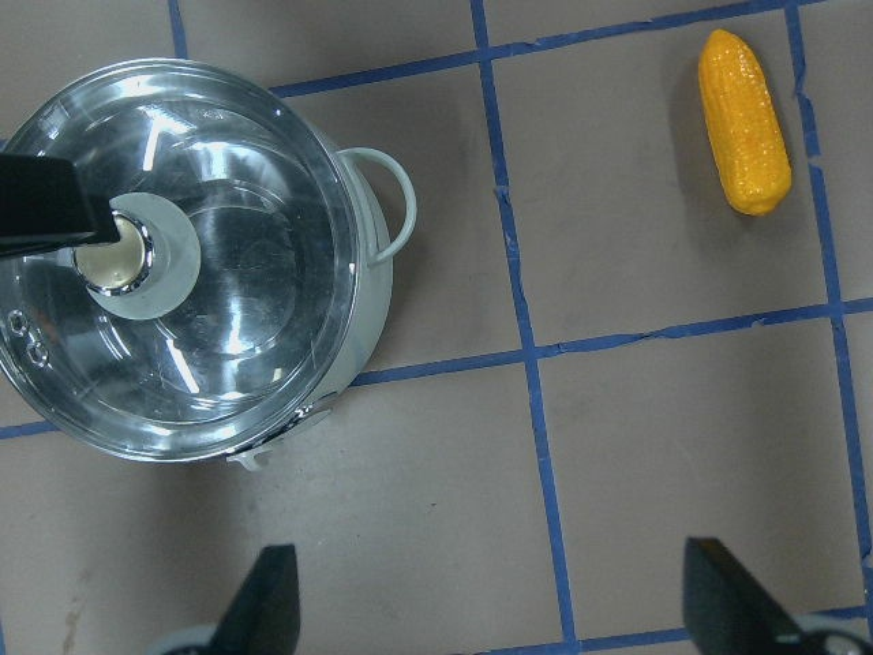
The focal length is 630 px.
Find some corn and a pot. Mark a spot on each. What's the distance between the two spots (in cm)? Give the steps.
Corn: at (744, 120), depth ≈ 44.7 cm
Pot: at (373, 292), depth ≈ 42.0 cm
Offset in the image plane ≈ 28.8 cm
Depth offset = 44.7 - 42.0 = 2.7 cm
Distance = √(offset in the image plane² + depth offset²) = √(28.8² + 2.7²) = 28.9 cm
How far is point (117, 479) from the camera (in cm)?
52.8
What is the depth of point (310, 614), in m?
0.520
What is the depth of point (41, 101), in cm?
52.3
